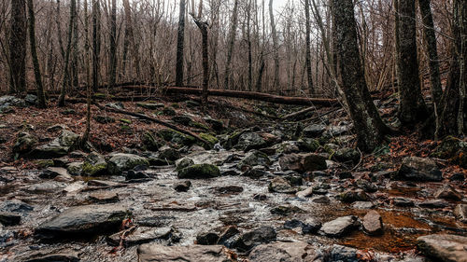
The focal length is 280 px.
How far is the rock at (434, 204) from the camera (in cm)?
347.9
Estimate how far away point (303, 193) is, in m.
4.365
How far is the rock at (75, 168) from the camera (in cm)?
606.4
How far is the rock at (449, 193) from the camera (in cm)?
365.2
